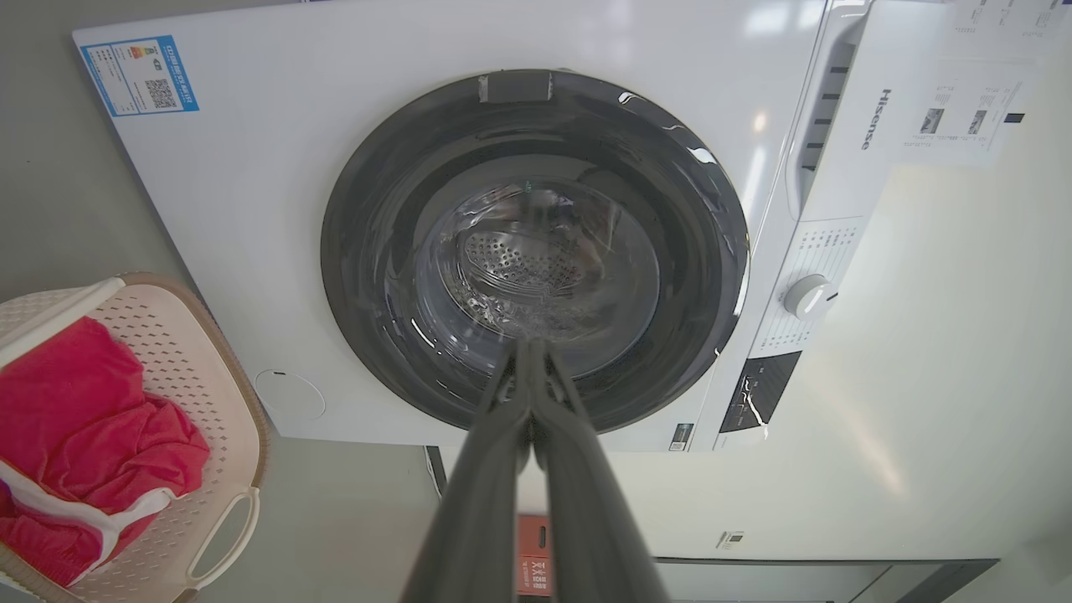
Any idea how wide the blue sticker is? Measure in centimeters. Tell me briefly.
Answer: roughly 8.1 cm
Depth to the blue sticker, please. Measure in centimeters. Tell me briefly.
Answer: Maybe 45.5 cm.
